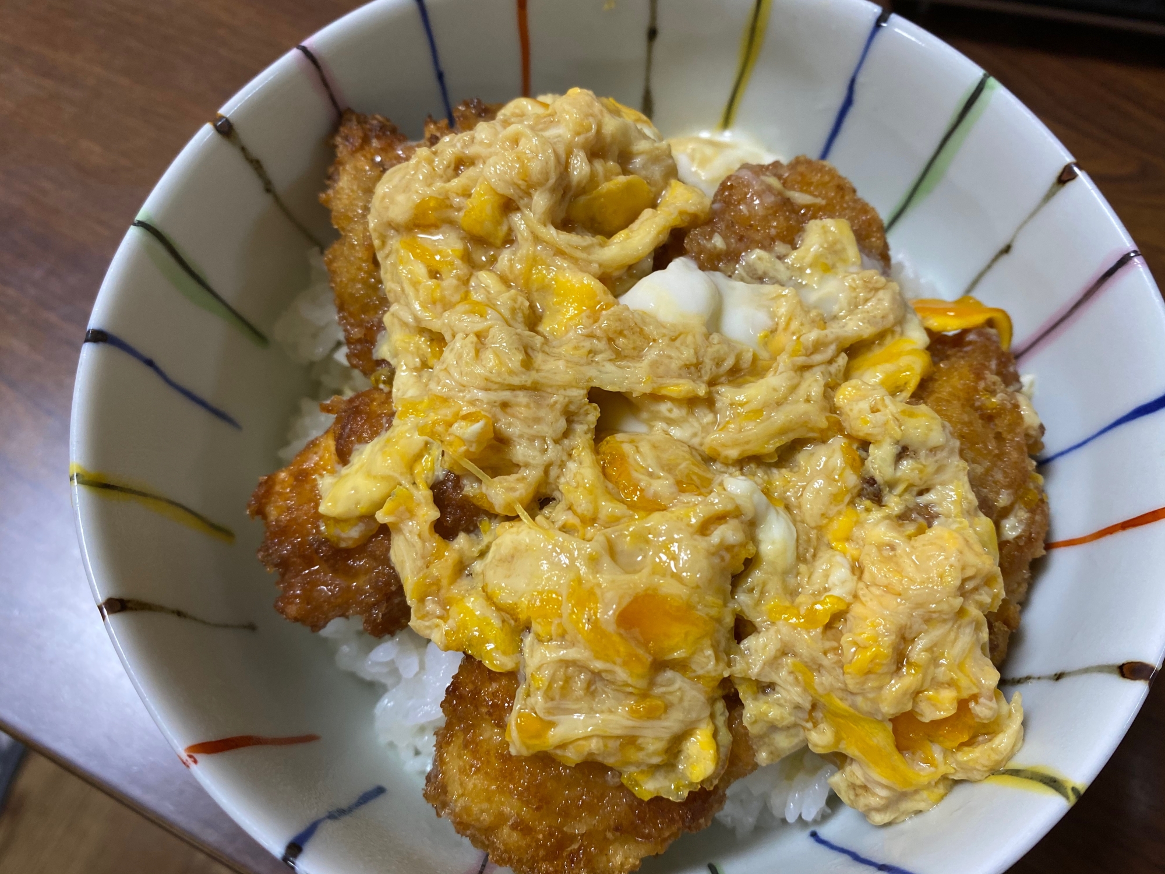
Q: The breaded fried cutlet at column 994, row 455 closer than 4 inches to the lens? Yes or no?
A: No.
Q: Point column 613, row 649 or point column 1129, row 58: which one is farther away from the camera?
A: Point column 1129, row 58.
Q: Estimate, in the real 3D scene, the distance from point column 1129, row 58 to the breaded fried cutlet at column 994, row 455.
A: Around 5.2 inches.
Q: Camera-to-point column 77, row 292 range?
A: Around 7.8 inches.
